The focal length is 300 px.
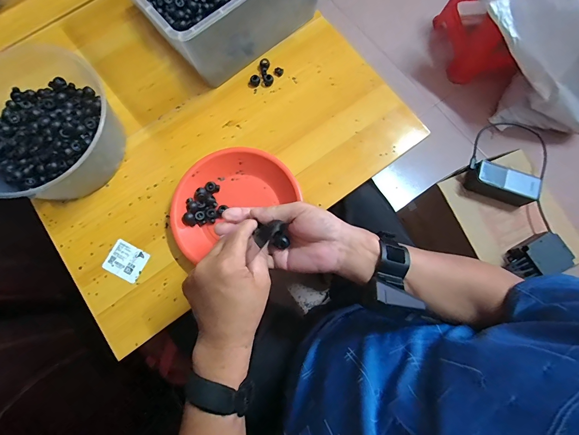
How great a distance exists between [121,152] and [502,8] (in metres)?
0.99

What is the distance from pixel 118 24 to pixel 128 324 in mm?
519

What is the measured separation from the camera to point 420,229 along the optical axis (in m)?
0.83

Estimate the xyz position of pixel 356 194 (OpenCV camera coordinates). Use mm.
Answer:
(111, -38, 500)

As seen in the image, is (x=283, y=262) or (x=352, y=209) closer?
(x=283, y=262)

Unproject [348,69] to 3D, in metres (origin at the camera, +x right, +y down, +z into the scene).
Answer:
(0.104, -0.262, 0.533)

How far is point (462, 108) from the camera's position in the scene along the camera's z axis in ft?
3.49

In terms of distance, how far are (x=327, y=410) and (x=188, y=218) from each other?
1.026ft

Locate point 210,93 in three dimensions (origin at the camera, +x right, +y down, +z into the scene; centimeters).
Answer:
(-13.6, -21.5, 52.3)

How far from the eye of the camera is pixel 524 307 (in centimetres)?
31.2

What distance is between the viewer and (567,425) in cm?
17.5

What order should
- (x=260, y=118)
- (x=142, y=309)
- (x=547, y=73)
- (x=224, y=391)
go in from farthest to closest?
1. (x=547, y=73)
2. (x=260, y=118)
3. (x=142, y=309)
4. (x=224, y=391)

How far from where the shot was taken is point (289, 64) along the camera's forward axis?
0.54 metres

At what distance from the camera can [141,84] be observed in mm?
530

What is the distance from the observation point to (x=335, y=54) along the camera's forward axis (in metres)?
0.54

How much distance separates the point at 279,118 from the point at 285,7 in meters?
0.18

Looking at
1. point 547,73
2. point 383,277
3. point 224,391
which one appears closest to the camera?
point 224,391

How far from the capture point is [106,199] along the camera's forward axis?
49.1 cm

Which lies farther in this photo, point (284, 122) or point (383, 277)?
point (284, 122)

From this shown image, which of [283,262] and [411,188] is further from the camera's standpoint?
[411,188]

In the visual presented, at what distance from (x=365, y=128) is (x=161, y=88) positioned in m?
0.36

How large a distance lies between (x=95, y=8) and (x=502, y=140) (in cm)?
116.1

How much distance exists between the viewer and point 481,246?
2.062 feet
